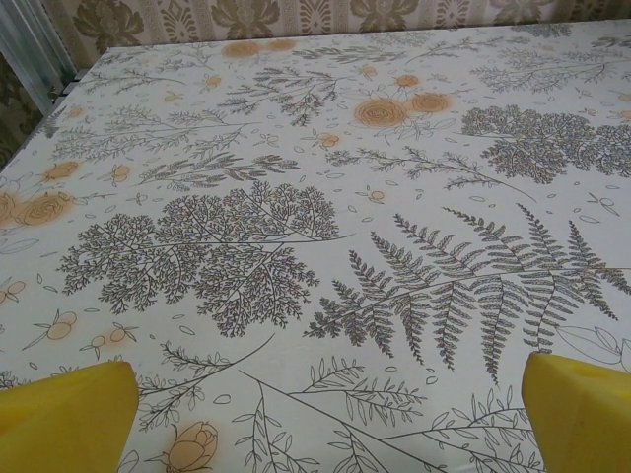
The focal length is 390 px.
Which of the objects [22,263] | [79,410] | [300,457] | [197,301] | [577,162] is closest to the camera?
[79,410]

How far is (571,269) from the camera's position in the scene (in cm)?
19.1

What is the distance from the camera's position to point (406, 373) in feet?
0.53

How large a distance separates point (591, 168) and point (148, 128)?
1.029ft

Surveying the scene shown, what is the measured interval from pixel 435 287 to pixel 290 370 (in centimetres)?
8.1

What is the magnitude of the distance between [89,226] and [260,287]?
0.393ft

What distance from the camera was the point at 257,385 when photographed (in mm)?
162

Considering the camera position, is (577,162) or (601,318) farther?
(577,162)

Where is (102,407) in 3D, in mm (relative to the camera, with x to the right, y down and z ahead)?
(-46, 36, 80)

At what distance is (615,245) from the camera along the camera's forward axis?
200mm

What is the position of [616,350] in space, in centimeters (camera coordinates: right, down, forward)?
(12.8, 4.9, 16.3)

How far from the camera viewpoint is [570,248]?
7.87 inches

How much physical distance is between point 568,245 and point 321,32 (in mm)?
329

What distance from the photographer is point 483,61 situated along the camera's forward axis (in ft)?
1.12

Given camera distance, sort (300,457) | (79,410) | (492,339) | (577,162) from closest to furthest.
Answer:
(79,410)
(300,457)
(492,339)
(577,162)

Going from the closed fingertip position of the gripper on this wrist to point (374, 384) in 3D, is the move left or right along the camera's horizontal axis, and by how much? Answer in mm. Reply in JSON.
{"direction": "right", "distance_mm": 21}

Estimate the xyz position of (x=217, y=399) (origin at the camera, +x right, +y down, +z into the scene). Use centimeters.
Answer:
(-4.2, 6.8, 15.9)

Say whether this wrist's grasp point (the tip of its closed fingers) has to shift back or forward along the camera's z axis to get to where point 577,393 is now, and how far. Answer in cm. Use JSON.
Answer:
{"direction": "back", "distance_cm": 1.9}

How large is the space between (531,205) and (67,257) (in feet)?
0.88

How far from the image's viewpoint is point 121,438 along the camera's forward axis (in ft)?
0.29

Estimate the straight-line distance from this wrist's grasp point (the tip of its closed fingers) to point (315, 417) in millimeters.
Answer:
70

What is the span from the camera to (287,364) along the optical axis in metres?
0.17

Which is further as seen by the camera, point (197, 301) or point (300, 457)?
point (197, 301)

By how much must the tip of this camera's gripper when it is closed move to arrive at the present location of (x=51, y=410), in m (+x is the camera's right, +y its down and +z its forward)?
(-0.049, -0.004, -0.026)

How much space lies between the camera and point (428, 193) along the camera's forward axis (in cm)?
23.3

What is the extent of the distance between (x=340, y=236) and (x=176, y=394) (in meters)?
0.11
